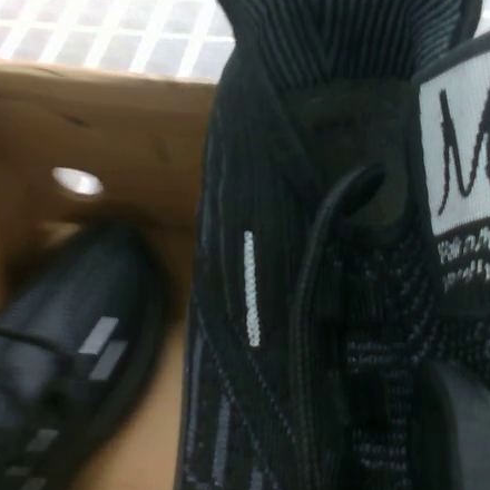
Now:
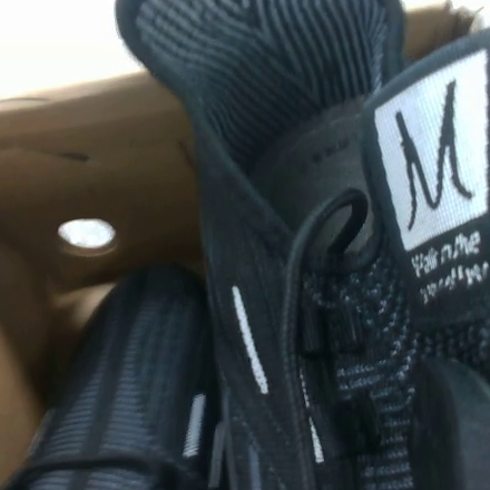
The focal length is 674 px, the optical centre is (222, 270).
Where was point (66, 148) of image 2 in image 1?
[71, 115]
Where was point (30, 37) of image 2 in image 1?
[94, 6]
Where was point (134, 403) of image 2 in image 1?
[63, 308]
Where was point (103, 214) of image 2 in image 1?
[90, 169]
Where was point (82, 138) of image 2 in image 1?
[84, 112]
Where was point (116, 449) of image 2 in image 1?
[39, 333]
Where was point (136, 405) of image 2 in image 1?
[64, 310]
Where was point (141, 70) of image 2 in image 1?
[133, 79]
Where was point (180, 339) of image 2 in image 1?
[112, 275]
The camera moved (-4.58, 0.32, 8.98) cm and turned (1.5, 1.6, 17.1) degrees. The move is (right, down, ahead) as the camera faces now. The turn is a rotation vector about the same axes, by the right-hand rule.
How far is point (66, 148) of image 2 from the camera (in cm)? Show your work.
Match in image 1: (71, 115)
Lens distortion: small
With the camera's turn undone = (71, 115) rotated by (-1.5, -1.6, -17.1) degrees = (16, 186)
Disparity in x = 16 - 66 = -50 px
Pixels from centre = 16 - 222 = -206 px
Depth = (focal length · move right - pixels from centre · move ahead) / disparity = (674 · (-4.58) - (-206) · 8.98) / (-50) = (-3086.92 - (-1849.88)) / (-50) = -1237.04 / (-50) = 24.7 cm
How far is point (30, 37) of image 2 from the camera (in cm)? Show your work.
Match in image 1: (94, 6)
Lens distortion: small
With the camera's turn undone = (94, 6) rotated by (-1.5, -1.6, -17.1) degrees = (6, 76)
Disparity in y = 76 - 37 = 39 px
Pixels from centre = 76 - 270 = -194 px
Depth = (focal length · move down - pixels from centre · move ahead) / disparity = (674 · 0.32 - (-194) · 8.98) / 39 = (215.68 - (-1742.12)) / 39 = 1957.8 / 39 = 50.2 cm
